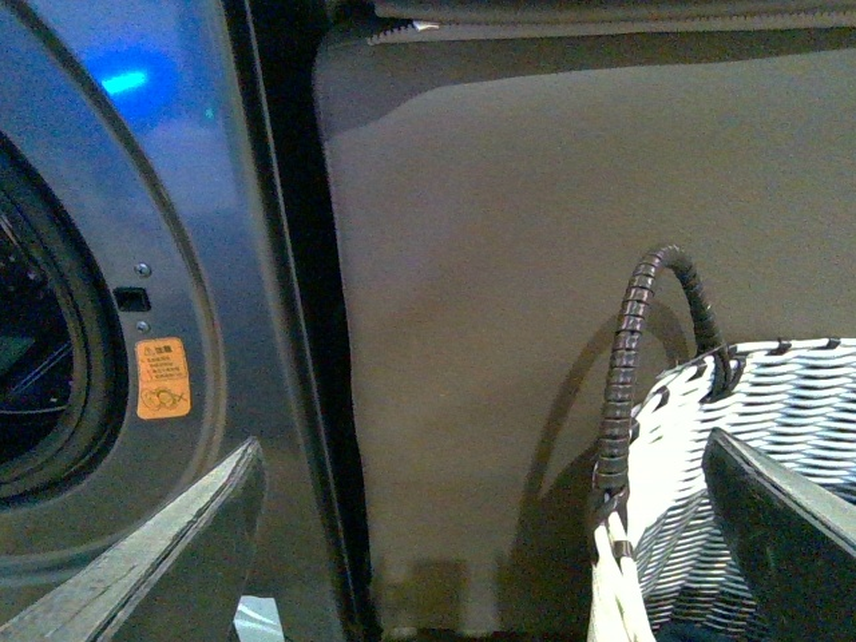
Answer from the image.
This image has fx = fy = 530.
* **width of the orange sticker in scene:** 3 centimetres
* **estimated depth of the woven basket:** 29 centimetres
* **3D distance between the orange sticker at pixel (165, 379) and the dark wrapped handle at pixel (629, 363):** 27 centimetres
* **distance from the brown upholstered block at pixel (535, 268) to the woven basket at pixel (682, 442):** 13 centimetres
